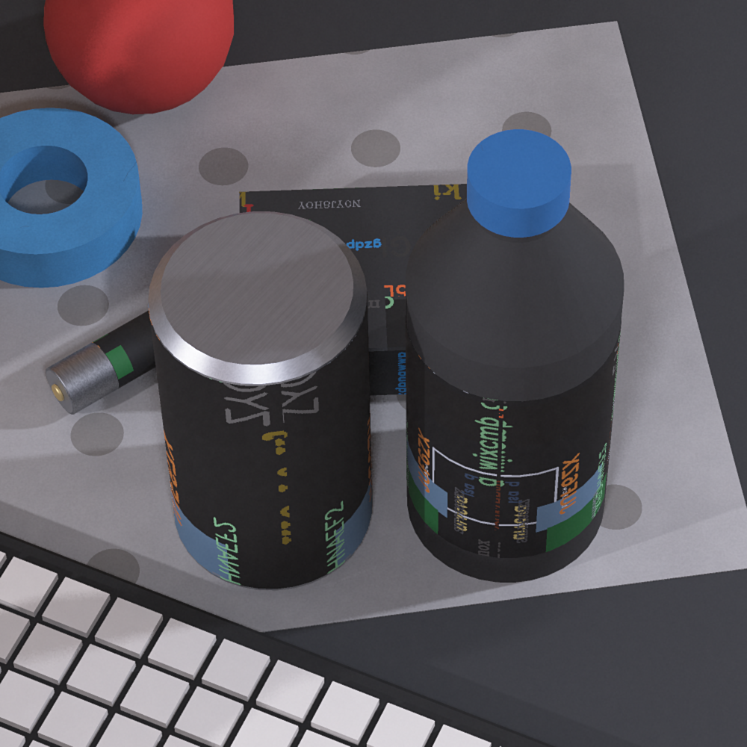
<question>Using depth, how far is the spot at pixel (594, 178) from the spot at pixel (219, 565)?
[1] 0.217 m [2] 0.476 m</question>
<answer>1</answer>
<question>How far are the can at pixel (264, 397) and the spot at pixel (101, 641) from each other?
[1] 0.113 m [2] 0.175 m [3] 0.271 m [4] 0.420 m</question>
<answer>1</answer>
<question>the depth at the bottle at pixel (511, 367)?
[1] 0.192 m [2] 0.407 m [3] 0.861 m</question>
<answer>3</answer>
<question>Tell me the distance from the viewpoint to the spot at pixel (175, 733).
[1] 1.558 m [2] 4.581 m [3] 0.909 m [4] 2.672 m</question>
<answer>3</answer>
